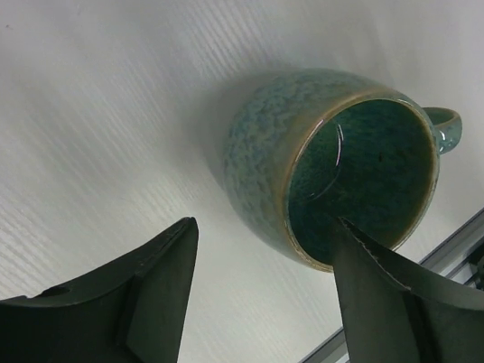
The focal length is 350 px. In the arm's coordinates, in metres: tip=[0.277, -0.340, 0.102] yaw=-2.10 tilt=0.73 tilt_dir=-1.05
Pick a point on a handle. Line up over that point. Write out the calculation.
Handle: pixel (447, 121)
Where the gripper would land: (236, 204)
Gap right in the picture ≈ 0.122 m
Gap up in the picture ≈ 0.037 m
Picture right, in the arm's axes = (cos(yaw), sin(yaw)) = (cos(-2.10), sin(-2.10)) = (-0.505, -0.863)
Picture up, in the arm's axes = (-sin(yaw), cos(yaw)) = (0.863, -0.505)
Move = gap right · picture right + gap up · picture up = 0.122 · (-0.505, -0.863) + 0.037 · (0.863, -0.505) = (-0.030, -0.124) m
Goal = tip + move = (0.277, -0.340) + (-0.030, -0.124) = (0.247, -0.464) m
Distance to move = √((-0.030)² + (-0.124)²) = 0.128 m
Already lined up (within 0.02 m)? 0.128 ≥ 0.02, so no
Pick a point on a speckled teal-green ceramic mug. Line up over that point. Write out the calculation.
Speckled teal-green ceramic mug: pixel (324, 144)
Where the gripper would land: (236, 204)
Gap right in the picture ≈ 0.074 m
Gap up in the picture ≈ 0.020 m
Picture right, in the arm's axes = (cos(yaw), sin(yaw)) = (cos(-2.10), sin(-2.10)) = (-0.505, -0.863)
Picture up, in the arm's axes = (-sin(yaw), cos(yaw)) = (0.863, -0.505)
Move = gap right · picture right + gap up · picture up = 0.074 · (-0.505, -0.863) + 0.020 · (0.863, -0.505) = (-0.020, -0.074) m
Goal = tip + move = (0.277, -0.340) + (-0.020, -0.074) = (0.257, -0.414) m
Distance to move = √((-0.020)² + (-0.074)²) = 0.077 m
Already lined up (within 0.02 m)? 0.077 ≥ 0.02, so no
